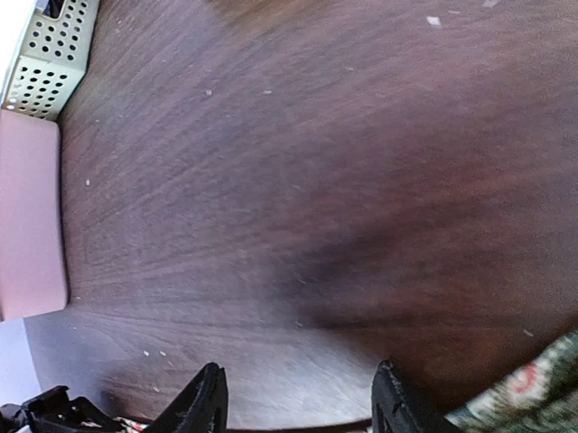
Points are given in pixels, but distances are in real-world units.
pixel <365, 73> / pixel <31, 225> distance:
31.6 centimetres
pixel <484, 96> observed depth:
7.9 centimetres
closest to lens, pixel <158, 401> or pixel <530, 91>:
pixel <530, 91>
camera proximity pixel <185, 179> vs pixel <365, 73>:
pixel <365, 73>
viewer distance to pixel <519, 15>:
6.9 centimetres
pixel <31, 225> camera distance:
22.4 centimetres
